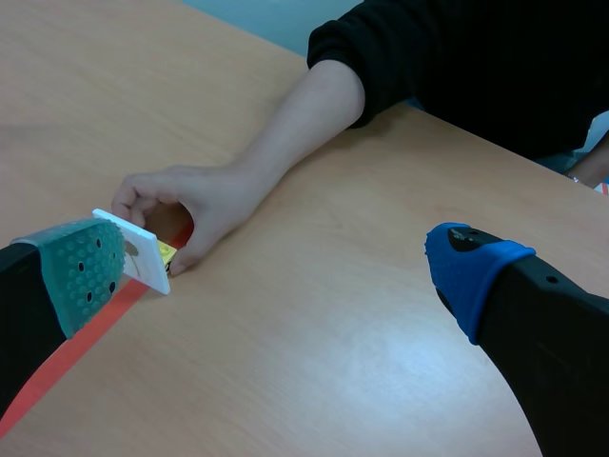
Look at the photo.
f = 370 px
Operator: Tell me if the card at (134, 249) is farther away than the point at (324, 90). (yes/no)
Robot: No
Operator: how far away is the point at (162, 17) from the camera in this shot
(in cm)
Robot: 63.5 cm
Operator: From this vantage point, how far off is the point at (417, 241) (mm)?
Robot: 433 mm
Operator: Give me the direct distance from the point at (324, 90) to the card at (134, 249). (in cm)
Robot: 26.7 cm
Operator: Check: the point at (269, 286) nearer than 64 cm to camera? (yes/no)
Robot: Yes
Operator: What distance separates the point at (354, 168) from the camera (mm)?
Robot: 488 mm
